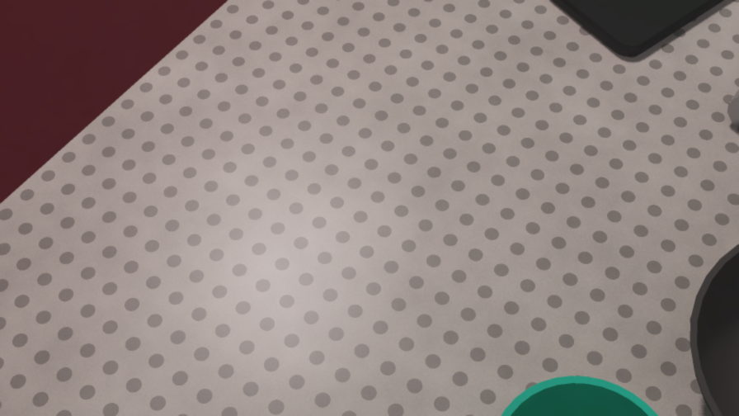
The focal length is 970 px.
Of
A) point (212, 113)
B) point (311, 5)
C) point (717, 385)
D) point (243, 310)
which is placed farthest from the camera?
point (311, 5)

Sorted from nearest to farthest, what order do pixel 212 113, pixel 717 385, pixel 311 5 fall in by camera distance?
pixel 717 385
pixel 212 113
pixel 311 5

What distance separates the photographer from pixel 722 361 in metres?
0.442

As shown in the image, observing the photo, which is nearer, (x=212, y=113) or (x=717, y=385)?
(x=717, y=385)

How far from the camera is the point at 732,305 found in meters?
0.450

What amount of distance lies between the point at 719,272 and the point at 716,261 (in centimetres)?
5.1

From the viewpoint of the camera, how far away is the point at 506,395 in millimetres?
446

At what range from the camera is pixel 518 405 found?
361 mm

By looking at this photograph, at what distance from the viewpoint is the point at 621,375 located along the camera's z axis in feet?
1.479

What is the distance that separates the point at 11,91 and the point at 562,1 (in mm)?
443

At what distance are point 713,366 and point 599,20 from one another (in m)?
0.224

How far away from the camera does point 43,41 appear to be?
771mm

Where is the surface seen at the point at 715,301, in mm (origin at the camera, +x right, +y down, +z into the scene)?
(157, 43, 441)

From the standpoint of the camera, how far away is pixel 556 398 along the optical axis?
37.3 cm

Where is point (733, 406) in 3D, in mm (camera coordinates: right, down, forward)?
(162, 88, 431)

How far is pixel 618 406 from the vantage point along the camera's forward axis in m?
0.368

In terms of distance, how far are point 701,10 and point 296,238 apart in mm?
278

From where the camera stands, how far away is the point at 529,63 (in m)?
0.559

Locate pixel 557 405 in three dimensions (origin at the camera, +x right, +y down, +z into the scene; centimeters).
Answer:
(7.3, 7.7, 37.8)

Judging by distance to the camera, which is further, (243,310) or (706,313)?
(243,310)

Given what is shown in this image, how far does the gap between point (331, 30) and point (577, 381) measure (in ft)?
0.947

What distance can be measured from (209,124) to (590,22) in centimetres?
22.8

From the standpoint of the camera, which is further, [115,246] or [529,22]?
[529,22]
